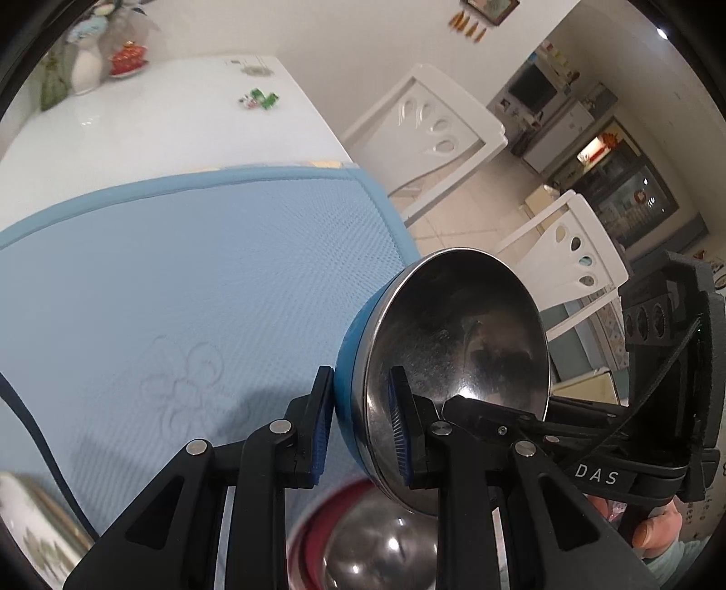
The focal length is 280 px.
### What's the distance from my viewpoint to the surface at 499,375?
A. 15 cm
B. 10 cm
A

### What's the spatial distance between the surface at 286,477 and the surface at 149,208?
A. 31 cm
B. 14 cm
A

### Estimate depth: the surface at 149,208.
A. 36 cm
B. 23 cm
B

